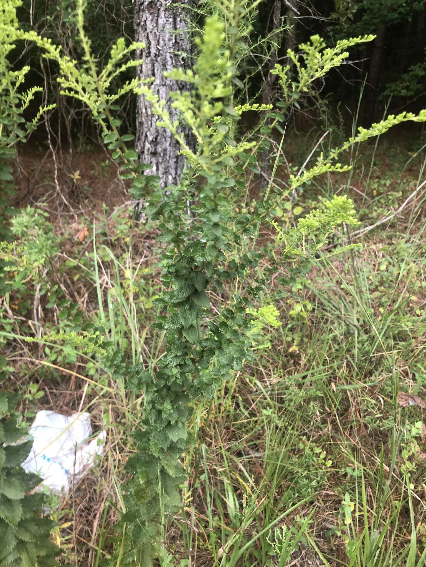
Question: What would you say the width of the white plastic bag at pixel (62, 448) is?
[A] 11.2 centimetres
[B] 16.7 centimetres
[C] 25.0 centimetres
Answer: C

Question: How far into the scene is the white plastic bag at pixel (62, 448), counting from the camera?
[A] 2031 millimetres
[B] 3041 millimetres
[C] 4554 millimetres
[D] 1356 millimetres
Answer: D

